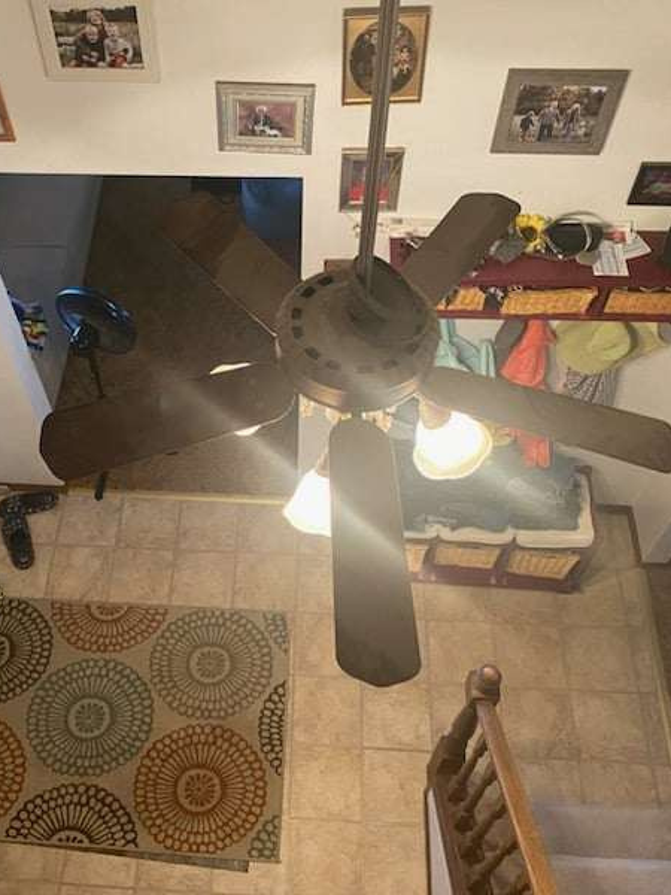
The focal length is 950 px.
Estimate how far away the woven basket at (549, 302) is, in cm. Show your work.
Endpoints: (502, 303), (592, 301)
Actual size ≈ 31.0 cm
Apparent size = √((592 − 502)² + (303 − 301)²) = 90 px
Depth = focal length × actual size ÷ apparent size = 950 × 31.0 ÷ 90 = 327.2 cm
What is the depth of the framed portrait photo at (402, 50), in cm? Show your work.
Endpoints: (402, 6), (402, 103)
Actual size ≈ 27.9 cm
Apparent size = 103 − 6 = 97 px
Depth = focal length × actual size ÷ apparent size = 950 × 27.9 ÷ 97 = 273.2 cm
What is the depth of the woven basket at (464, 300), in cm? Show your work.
Endpoints: (443, 303), (485, 303)
Actual size ≈ 14.4 cm
Apparent size = 485 − 443 = 42 px
Depth = focal length × actual size ÷ apparent size = 950 × 14.4 ÷ 42 = 325.7 cm
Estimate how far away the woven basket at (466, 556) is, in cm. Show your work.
Endpoints: (431, 554), (499, 558)
Actual size ≈ 31.4 cm
Apparent size = √((499 − 431)² + (558 − 554)²) = 68 px
Depth = focal length × actual size ÷ apparent size = 950 × 31.4 ÷ 68 = 438.7 cm
